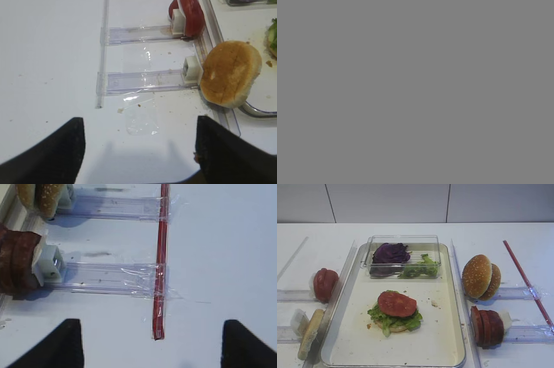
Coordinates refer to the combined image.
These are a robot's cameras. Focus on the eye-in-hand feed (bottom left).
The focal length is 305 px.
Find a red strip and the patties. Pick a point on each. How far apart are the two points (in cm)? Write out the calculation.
Red strip: at (163, 237), depth: about 37.1 cm
Patties: at (4, 258), depth: about 28.0 cm
Difference in the image plane: about 15.0 cm
Depth difference = 37.1 - 28.0 = 9.1 cm
Straight-line distance = sqrt(difference in the image plane^2 + depth difference^2) = sqrt(15.0^2 + 9.1^2) = 17.5 cm
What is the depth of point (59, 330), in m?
0.10
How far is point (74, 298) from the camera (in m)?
0.32
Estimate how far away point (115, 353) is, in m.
0.29
